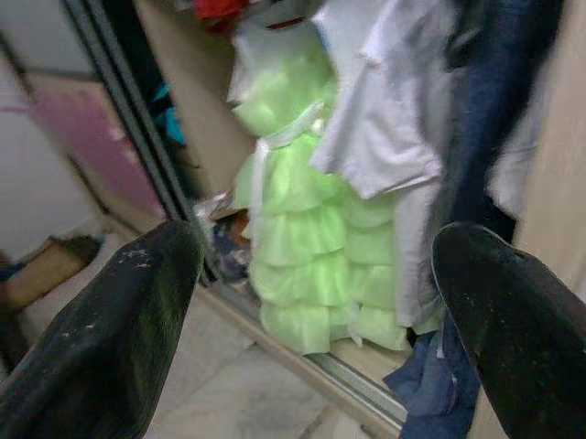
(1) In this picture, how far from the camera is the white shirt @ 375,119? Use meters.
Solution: about 0.421 m
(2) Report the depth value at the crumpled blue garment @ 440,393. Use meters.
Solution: about 0.614 m
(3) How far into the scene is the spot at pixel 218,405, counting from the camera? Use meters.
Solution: about 0.922 m
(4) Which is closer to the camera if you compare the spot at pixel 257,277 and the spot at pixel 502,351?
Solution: the spot at pixel 502,351
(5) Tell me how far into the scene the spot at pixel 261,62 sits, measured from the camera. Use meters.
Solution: about 0.619 m
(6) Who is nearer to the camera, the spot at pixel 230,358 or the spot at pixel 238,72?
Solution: the spot at pixel 238,72
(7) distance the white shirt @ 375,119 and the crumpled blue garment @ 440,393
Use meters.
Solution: about 0.469 m
